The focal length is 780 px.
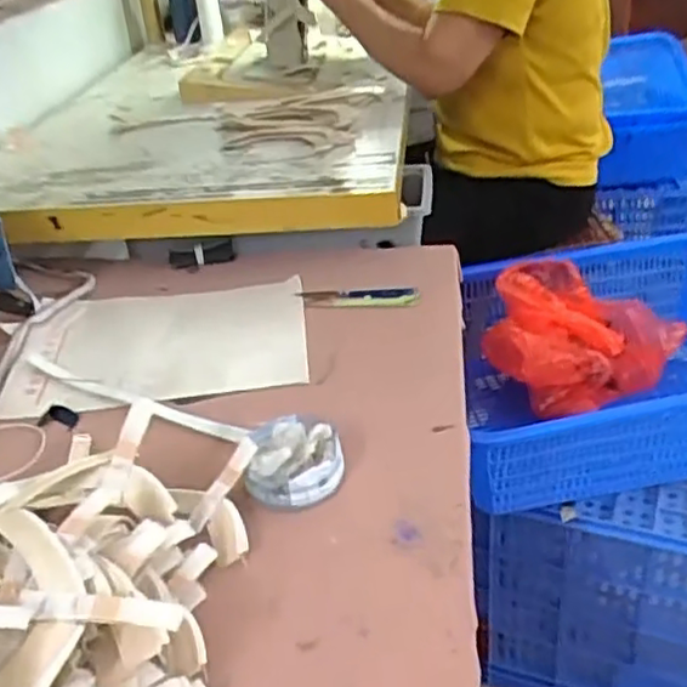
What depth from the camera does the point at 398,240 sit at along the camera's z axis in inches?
33.99

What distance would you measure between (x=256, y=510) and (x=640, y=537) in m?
0.579

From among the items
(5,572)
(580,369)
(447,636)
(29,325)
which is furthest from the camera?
(580,369)

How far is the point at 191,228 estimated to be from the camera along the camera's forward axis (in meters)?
0.820

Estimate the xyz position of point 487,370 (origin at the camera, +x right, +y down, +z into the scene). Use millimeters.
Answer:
(223, 42, 1200)

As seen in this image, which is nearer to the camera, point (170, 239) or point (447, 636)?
point (447, 636)

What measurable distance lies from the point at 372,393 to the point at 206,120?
56.2cm

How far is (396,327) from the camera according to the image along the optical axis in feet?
2.409

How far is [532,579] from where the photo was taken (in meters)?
1.028

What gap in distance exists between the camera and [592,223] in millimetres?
1220

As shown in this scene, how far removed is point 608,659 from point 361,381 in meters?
0.662

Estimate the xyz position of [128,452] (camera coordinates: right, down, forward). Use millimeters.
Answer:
(-135, 68, 491)

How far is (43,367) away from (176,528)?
0.293 metres

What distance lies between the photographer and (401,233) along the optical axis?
0.843 m

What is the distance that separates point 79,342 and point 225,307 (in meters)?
0.144

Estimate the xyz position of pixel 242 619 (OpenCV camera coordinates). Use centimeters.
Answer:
(-5.9, 16.2, 45.8)

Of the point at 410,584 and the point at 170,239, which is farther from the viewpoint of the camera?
the point at 170,239

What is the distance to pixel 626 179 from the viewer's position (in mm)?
1660

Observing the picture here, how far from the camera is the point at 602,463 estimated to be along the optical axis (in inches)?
35.79

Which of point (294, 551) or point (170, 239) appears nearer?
point (294, 551)

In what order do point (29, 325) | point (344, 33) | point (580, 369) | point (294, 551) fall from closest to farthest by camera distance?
point (294, 551), point (29, 325), point (580, 369), point (344, 33)

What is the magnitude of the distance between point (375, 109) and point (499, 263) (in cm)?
29.9

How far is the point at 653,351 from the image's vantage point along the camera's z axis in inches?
39.65
